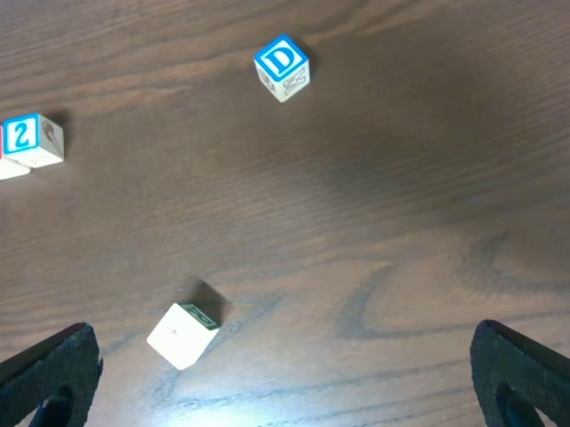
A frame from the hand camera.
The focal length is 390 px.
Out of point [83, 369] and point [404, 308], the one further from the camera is point [404, 308].
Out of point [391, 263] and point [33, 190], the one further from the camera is point [33, 190].
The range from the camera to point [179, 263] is 28 cm.
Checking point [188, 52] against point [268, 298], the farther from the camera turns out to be point [188, 52].
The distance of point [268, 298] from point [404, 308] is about 9 cm.
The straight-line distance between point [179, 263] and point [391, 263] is 15 cm.
